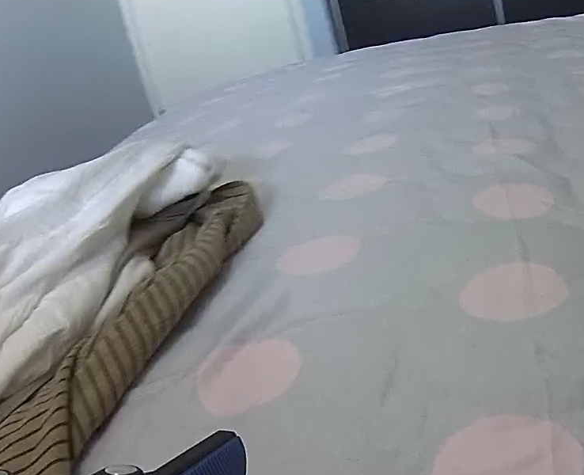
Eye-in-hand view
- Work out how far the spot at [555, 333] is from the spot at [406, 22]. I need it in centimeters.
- ~236.0 cm
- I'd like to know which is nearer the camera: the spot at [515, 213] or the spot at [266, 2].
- That would be the spot at [515, 213].
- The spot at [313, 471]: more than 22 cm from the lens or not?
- yes
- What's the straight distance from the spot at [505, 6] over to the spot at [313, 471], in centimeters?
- Straight line: 242.5 cm.
